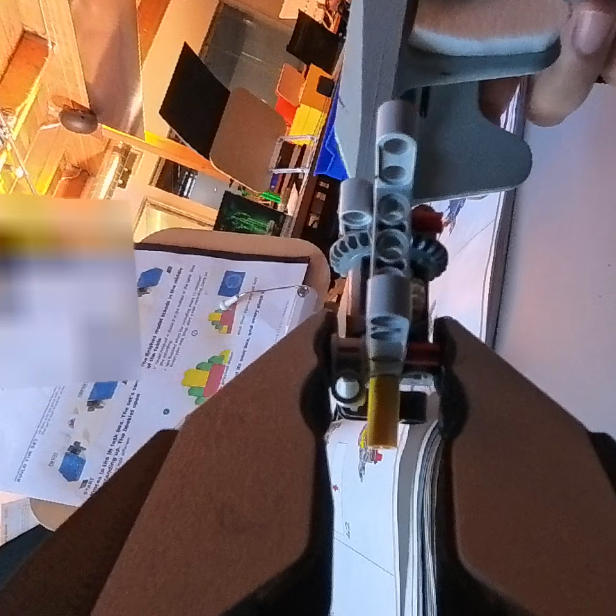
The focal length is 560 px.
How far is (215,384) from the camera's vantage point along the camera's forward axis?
0.562 metres

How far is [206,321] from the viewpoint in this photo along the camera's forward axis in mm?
603

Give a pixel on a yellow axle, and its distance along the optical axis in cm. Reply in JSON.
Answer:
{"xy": [382, 417], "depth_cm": 11.9}

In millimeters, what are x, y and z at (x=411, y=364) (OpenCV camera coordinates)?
(23, 13, 119)

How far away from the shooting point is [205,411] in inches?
3.95

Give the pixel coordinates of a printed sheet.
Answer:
(154, 356)

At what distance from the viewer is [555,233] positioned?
0.265 metres

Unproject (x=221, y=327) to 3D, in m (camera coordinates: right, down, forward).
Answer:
(-0.084, 0.026, 0.595)

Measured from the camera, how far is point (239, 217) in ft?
7.234

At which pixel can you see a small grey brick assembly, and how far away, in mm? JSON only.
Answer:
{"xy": [388, 240], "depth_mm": 111}

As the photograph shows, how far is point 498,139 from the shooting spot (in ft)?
0.673

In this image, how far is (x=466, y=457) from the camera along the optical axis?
0.274ft

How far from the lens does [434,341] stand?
0.401ft
